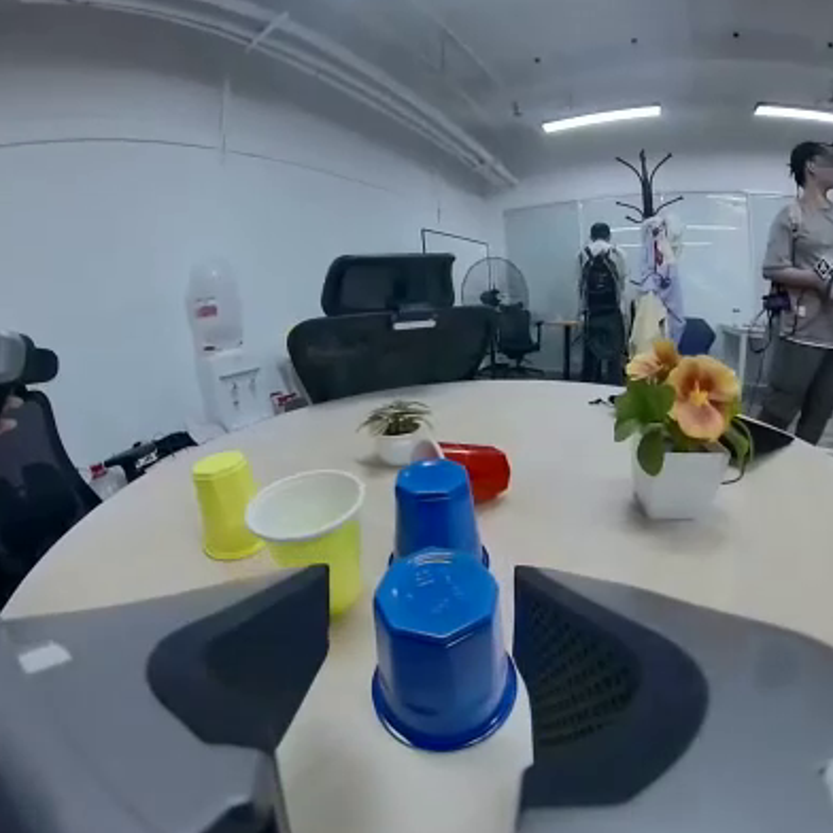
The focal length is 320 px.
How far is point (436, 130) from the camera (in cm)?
250.3
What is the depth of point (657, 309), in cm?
133.4
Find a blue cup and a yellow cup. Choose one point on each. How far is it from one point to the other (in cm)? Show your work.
Blue cup: pixel (434, 506), depth ≈ 18.3 cm
Yellow cup: pixel (222, 477), depth ≈ 22.9 cm
Difference across the image ≈ 16.8 cm
Depth difference = 22.9 - 18.3 = 4.6 cm
Distance = sqrt(difference across the image^2 + depth difference^2) = sqrt(16.8^2 + 4.6^2) = 17.4 cm
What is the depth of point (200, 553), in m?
0.240
